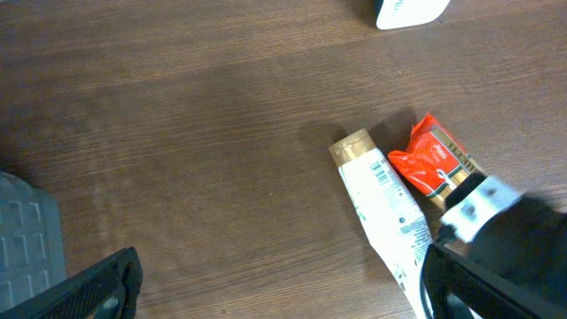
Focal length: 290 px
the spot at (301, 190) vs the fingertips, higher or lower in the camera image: Higher.
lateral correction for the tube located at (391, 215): Right.
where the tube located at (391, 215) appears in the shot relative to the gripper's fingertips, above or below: Above.
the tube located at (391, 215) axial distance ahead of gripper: 7.0 inches.
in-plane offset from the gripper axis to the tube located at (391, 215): Right: 4.5 inches / down: 4.5 inches.
